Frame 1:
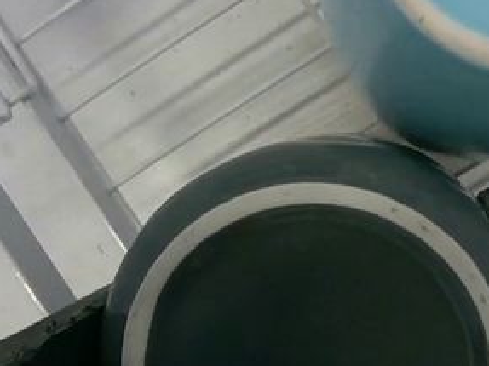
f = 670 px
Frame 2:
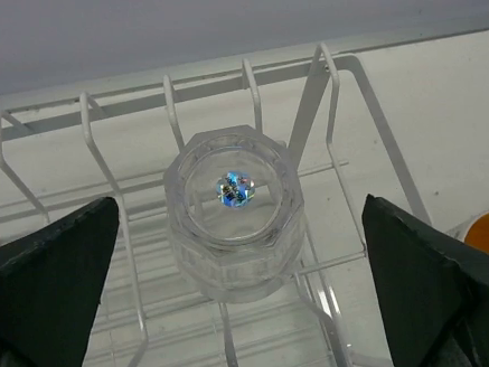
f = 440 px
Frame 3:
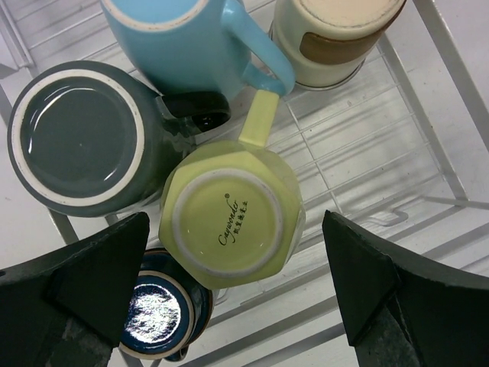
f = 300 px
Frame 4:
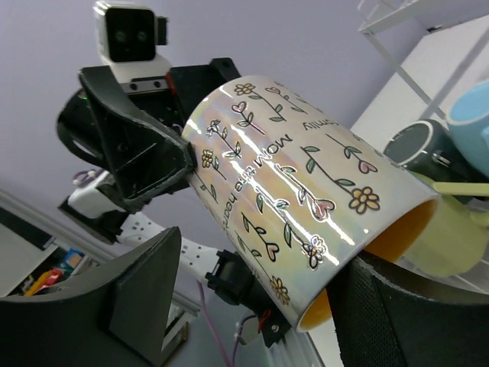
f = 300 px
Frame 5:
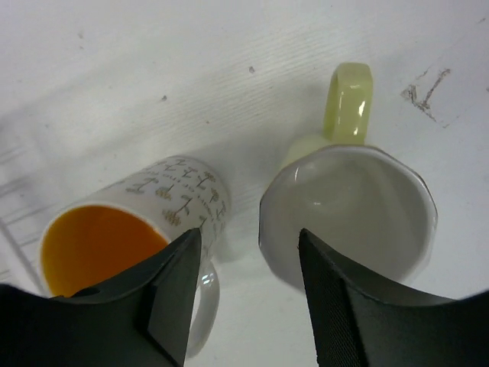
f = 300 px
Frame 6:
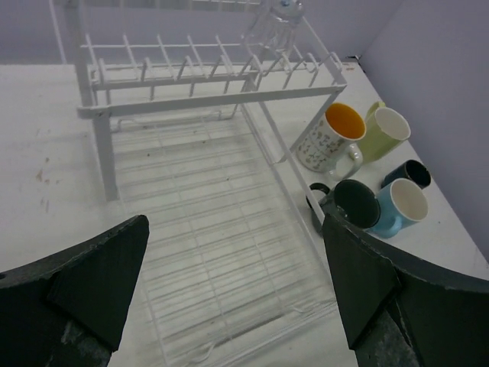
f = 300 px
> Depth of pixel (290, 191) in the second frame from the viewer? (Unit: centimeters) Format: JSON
{"result_cm": 14.4}
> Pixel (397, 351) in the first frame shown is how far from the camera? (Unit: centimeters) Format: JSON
{"result_cm": 11.2}
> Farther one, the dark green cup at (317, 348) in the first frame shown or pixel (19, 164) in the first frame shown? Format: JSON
{"result": "pixel (19, 164) in the first frame shown"}
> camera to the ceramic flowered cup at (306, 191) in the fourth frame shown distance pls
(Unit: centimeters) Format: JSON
{"result_cm": 11.2}
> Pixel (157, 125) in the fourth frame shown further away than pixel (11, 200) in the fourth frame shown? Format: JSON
{"result": false}
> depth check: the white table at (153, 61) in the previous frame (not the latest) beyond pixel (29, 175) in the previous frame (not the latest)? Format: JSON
{"result": false}
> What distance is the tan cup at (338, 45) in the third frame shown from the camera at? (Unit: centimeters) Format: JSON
{"result_cm": 16.1}
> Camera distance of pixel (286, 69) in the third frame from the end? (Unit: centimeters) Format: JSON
{"result_cm": 79.1}
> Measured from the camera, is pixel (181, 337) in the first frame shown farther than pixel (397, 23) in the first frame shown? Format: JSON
{"result": true}
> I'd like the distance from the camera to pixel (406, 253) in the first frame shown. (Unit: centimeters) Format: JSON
{"result_cm": 11.0}
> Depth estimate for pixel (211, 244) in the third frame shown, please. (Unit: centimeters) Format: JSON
{"result_cm": 12.9}
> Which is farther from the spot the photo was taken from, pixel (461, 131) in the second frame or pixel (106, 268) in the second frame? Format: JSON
{"result": "pixel (461, 131) in the second frame"}
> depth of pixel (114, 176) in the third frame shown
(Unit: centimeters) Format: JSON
{"result_cm": 15.3}
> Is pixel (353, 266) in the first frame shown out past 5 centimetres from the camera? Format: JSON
{"result": true}
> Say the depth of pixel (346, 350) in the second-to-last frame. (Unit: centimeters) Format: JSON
{"result_cm": 7.7}
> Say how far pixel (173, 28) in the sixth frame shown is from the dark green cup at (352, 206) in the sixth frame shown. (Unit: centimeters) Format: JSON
{"result_cm": 49.5}
